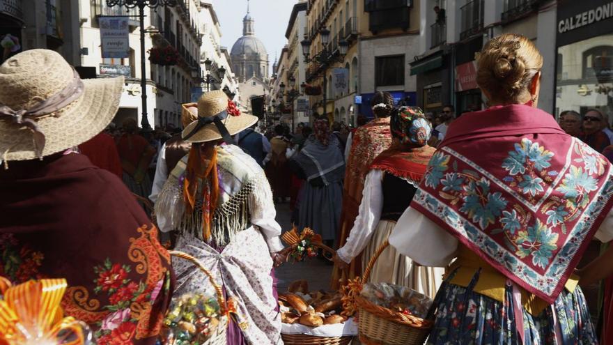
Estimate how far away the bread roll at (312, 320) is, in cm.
350.8
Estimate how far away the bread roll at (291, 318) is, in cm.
363.2
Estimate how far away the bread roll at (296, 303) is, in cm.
381.2
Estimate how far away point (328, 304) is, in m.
3.81
